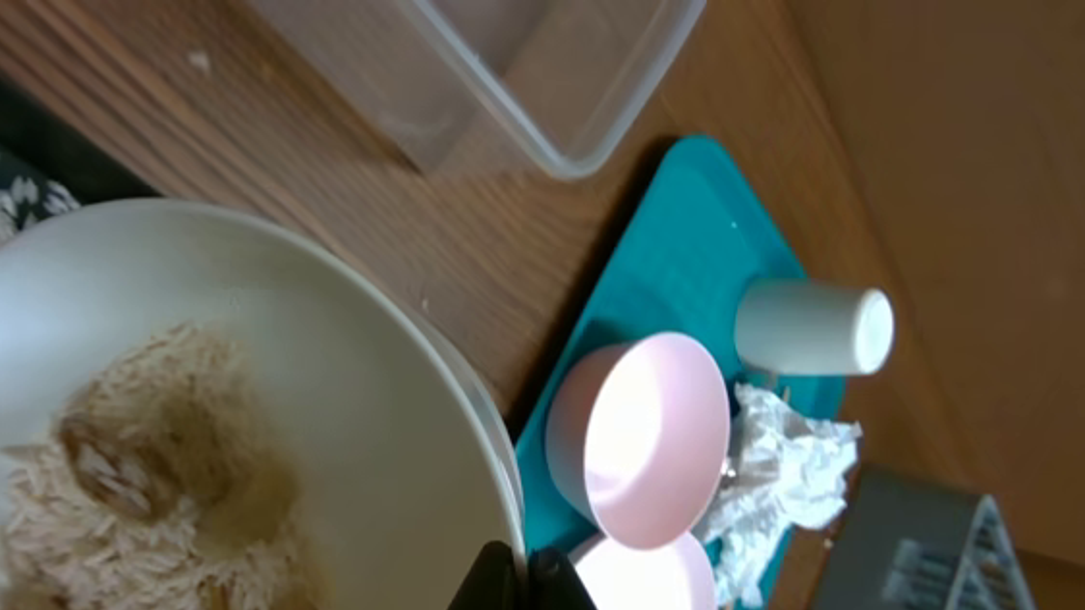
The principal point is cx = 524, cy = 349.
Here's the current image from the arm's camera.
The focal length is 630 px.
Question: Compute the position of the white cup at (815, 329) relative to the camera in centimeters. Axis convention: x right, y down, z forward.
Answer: (19.5, -1.3, 41.6)

